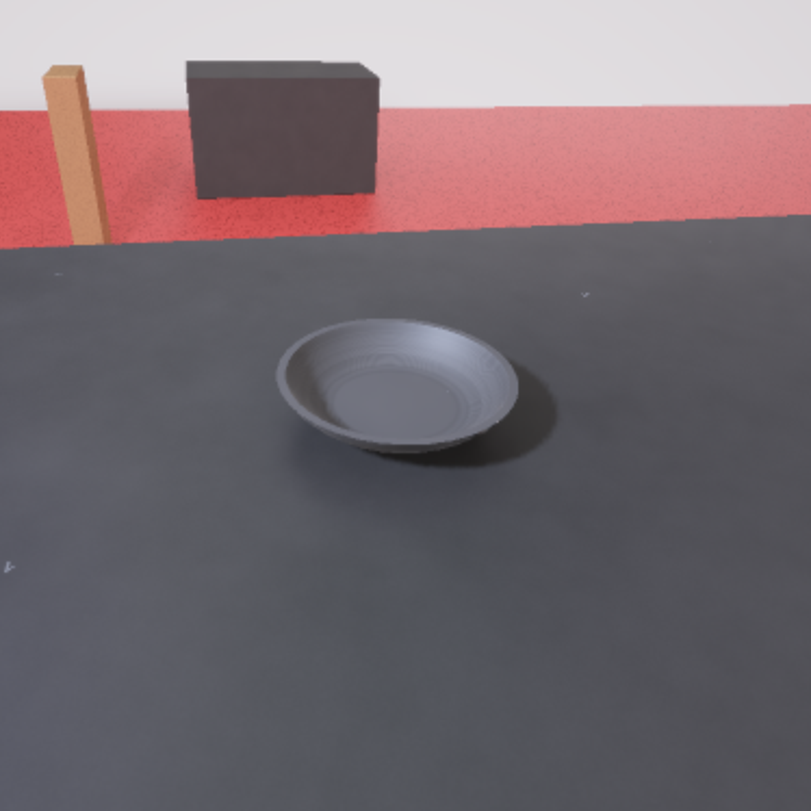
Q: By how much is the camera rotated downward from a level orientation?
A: 33 degrees
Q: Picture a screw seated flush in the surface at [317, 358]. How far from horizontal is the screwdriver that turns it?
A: 44 degrees
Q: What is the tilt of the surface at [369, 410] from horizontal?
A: 0 degrees
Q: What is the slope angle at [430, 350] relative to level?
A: 44 degrees
